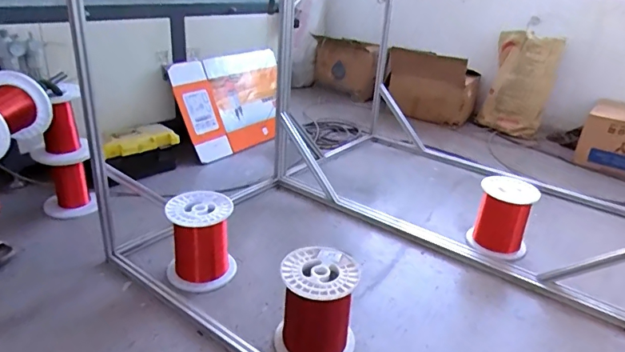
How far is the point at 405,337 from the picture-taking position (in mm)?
1253

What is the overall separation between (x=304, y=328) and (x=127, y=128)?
135.2 cm

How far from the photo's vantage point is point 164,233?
5.221 ft

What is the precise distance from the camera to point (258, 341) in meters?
1.18

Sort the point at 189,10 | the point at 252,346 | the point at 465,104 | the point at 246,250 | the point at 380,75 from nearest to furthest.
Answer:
the point at 252,346, the point at 246,250, the point at 189,10, the point at 380,75, the point at 465,104

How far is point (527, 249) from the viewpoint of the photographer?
5.344ft

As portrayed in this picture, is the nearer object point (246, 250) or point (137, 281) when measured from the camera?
point (137, 281)

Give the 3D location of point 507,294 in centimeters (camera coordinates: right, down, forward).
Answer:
(61.8, 37.7, 144.6)

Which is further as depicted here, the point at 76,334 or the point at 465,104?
the point at 465,104

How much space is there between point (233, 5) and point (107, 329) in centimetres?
161.7

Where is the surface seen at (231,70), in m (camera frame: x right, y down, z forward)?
(-0.409, -0.530, 2.297)

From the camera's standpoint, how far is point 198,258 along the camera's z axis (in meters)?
1.37

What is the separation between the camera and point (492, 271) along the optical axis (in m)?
1.53

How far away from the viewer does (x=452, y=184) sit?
2.10m

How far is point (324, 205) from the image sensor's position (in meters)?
1.80

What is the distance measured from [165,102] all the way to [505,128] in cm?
192.8

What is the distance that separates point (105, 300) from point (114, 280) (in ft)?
0.27

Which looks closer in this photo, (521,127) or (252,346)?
(252,346)

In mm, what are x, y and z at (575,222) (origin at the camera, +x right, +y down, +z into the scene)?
(1047, 186, 1816)

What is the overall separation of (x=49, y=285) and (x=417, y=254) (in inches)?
45.52

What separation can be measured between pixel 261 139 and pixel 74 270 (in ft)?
3.77

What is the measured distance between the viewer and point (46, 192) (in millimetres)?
1817

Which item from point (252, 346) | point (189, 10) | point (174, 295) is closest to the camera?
point (252, 346)
